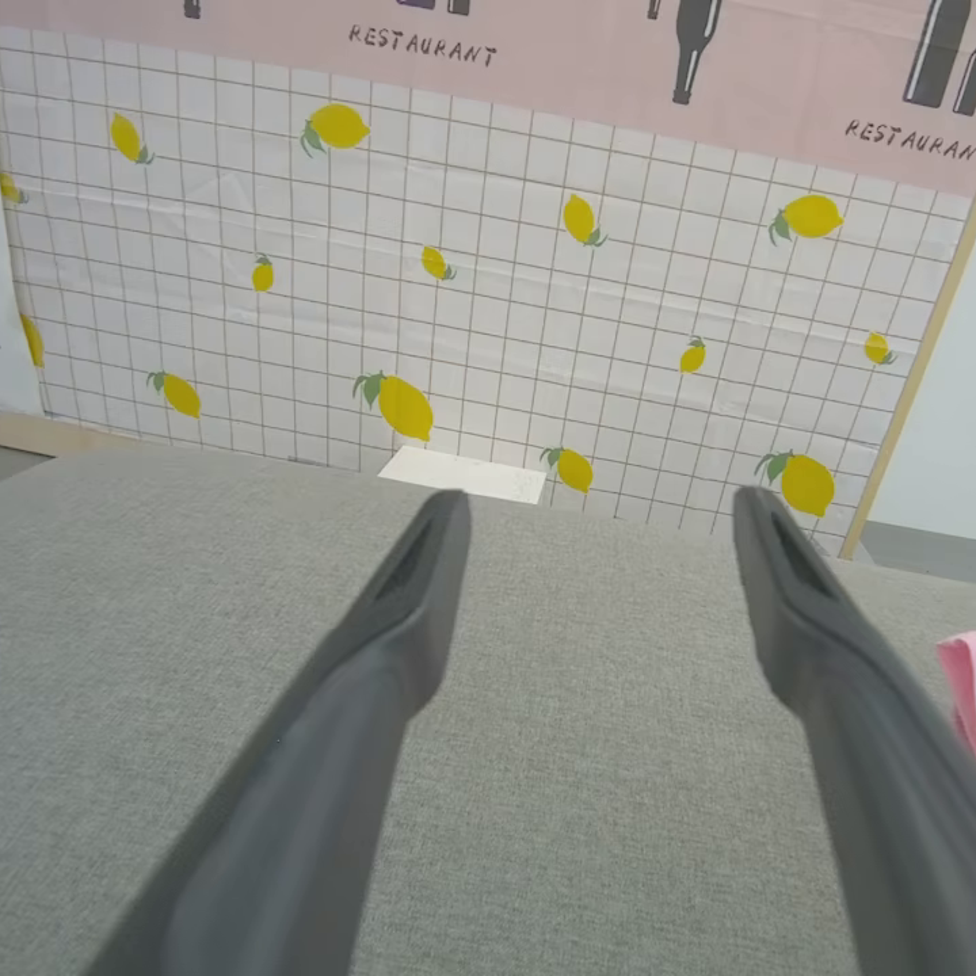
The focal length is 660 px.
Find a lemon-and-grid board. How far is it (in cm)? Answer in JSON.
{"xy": [495, 282], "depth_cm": 86.3}
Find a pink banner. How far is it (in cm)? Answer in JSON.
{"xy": [850, 86], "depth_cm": 73.9}
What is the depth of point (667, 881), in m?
0.219
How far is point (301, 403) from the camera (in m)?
0.967
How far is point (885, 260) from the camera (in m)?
0.811
